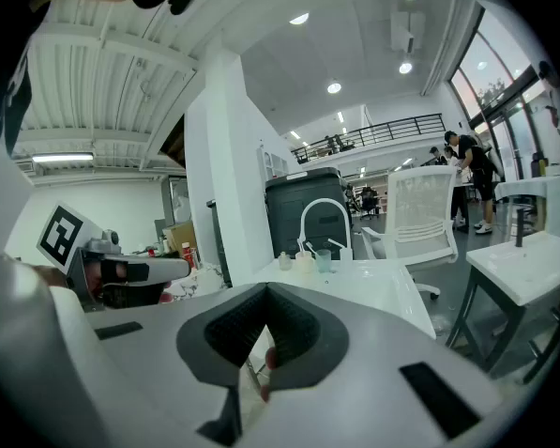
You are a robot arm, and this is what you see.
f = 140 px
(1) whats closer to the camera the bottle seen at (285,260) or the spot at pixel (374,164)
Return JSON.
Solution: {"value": "bottle seen at (285,260)"}
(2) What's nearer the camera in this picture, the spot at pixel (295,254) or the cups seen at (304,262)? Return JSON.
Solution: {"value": "cups seen at (304,262)"}
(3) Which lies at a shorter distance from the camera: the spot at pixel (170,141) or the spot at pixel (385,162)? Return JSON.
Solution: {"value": "spot at pixel (170,141)"}
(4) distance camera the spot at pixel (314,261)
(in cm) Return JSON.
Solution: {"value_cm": 70}
